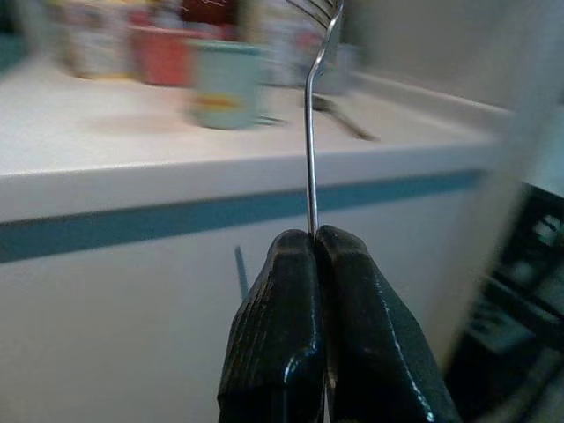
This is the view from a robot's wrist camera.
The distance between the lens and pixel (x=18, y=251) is 10.8 in.
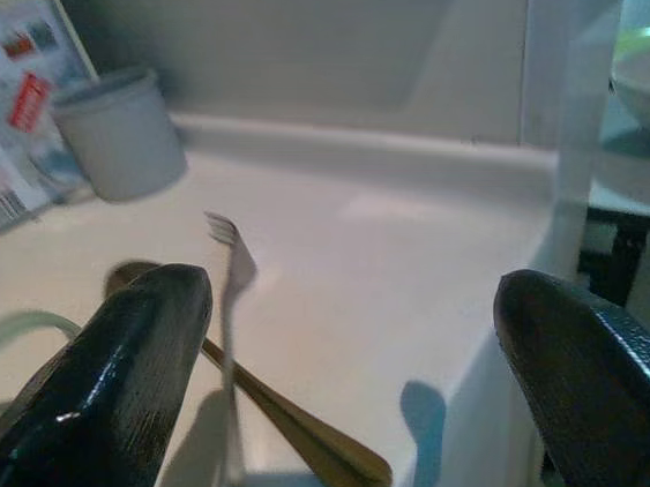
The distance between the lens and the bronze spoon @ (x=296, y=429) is 7.2 in.
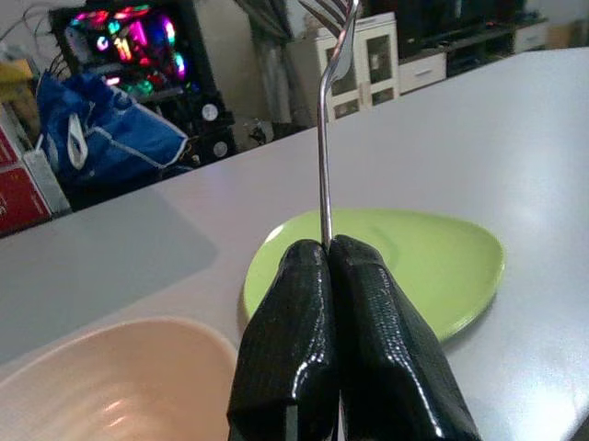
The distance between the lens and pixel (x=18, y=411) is 8.2 in.
